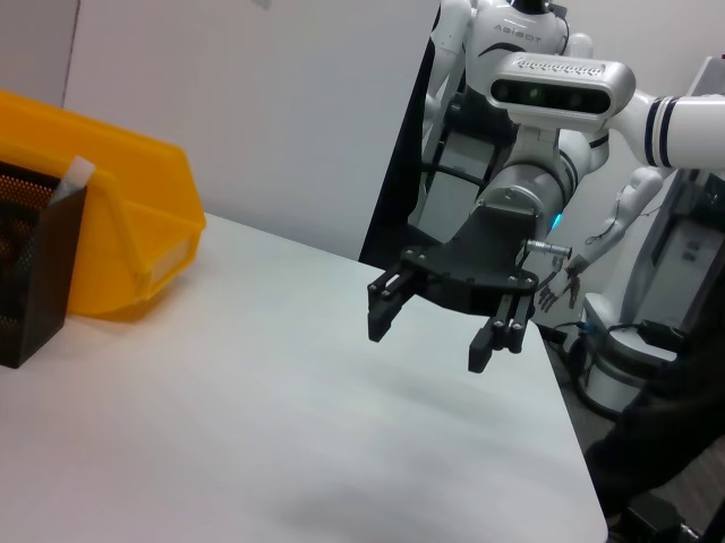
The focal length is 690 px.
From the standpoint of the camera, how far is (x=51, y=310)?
1.547ft

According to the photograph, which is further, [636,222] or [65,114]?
[636,222]

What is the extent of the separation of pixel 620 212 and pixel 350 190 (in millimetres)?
1716

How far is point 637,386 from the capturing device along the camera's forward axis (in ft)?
8.014

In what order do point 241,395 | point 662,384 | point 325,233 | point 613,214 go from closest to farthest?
point 241,395
point 325,233
point 662,384
point 613,214

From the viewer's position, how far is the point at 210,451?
0.422m

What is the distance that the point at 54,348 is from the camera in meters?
0.477

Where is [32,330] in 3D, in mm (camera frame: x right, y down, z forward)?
(-208, 36, 449)

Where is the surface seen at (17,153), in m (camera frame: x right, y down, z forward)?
(-0.227, -0.082, 0.469)

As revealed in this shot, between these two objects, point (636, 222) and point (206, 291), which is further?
point (636, 222)

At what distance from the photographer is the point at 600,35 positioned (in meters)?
2.493

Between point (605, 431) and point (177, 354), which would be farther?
point (605, 431)

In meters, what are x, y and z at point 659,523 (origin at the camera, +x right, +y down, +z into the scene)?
(0.698, 0.571, 1.596)

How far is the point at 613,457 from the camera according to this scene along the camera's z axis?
1.516 meters

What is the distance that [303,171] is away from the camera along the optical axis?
0.860 metres

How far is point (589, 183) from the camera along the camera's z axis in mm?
2672

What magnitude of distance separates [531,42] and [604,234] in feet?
2.250

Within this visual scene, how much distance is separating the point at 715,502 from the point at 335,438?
1994mm

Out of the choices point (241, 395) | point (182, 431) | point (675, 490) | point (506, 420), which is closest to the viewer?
point (182, 431)

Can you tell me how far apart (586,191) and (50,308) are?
2.495 m

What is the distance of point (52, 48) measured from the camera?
78.5 cm

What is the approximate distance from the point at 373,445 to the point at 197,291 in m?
0.239

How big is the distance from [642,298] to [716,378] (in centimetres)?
132.0
